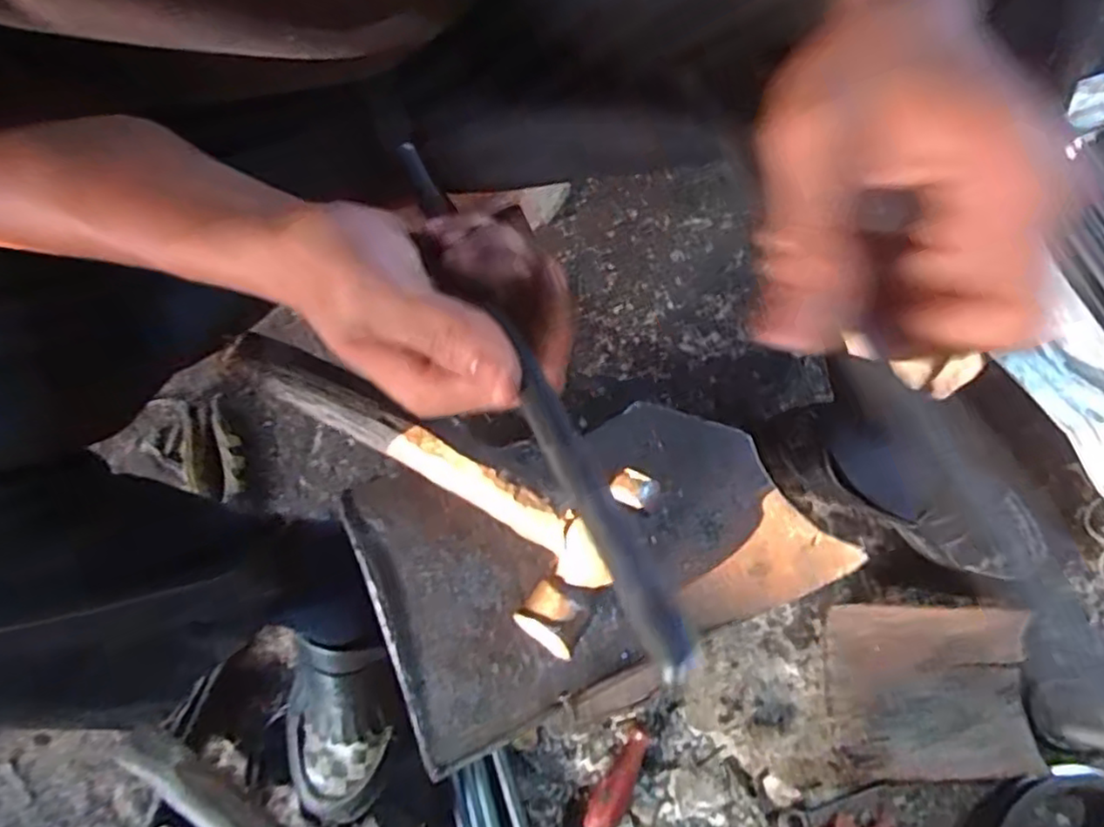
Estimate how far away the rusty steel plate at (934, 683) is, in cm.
60.1
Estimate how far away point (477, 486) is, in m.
0.391
